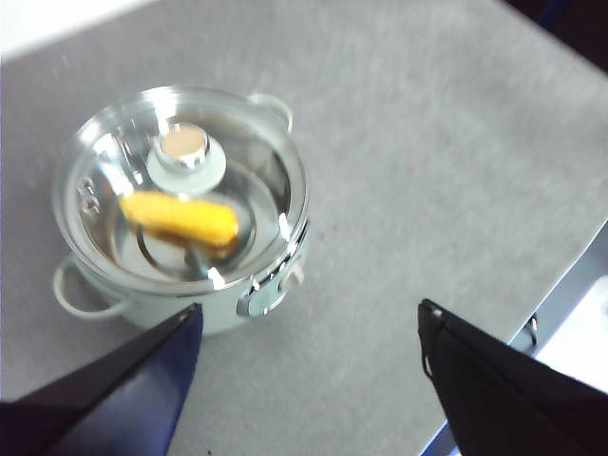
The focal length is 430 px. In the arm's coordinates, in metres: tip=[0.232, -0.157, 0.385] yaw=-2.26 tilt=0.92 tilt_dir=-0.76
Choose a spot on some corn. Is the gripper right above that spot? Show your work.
Corn: pixel (207, 222)
Going straight down, the gripper lands at: (277, 446)
Offset right in the image: about -0.088 m
Offset up in the image: about 0.215 m
Image right, in the arm's axes = (cos(yaw), sin(yaw)) = (cos(-2.26), sin(-2.26)) = (-0.636, -0.772)
Image up, in the arm's axes = (-sin(yaw), cos(yaw)) = (0.772, -0.636)
Move = offset right * image right + offset up * image up = -0.088 * (-0.636, -0.772) + 0.215 * (0.772, -0.636) = (0.222, -0.069) m
New position = tip + move = (0.232, -0.157) + (0.222, -0.069) = (0.454, -0.226) m
Distance to move = sqrt(0.222^2 + (-0.069)^2) = 0.232 m
Lined up (within 0.02 m)? 0.232 >= 0.02, so no
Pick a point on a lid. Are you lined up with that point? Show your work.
Lid: pixel (180, 192)
Going straight down, the gripper lands at: (277, 446)
Offset right in the image: about -0.100 m
Offset up in the image: about 0.190 m
Image right, in the arm's axes = (cos(yaw), sin(yaw)) = (cos(-2.26), sin(-2.26)) = (-0.636, -0.772)
Image up, in the arm's axes = (-sin(yaw), cos(yaw)) = (0.772, -0.636)
Move = offset right * image right + offset up * image up = -0.100 * (-0.636, -0.772) + 0.190 * (0.772, -0.636) = (0.210, -0.044) m
New position = tip + move = (0.232, -0.157) + (0.210, -0.044) = (0.442, -0.201) m
Distance to move = sqrt(0.210^2 + (-0.044)^2) = 0.215 m
Lined up (within 0.02 m)? 0.215 >= 0.02, so no
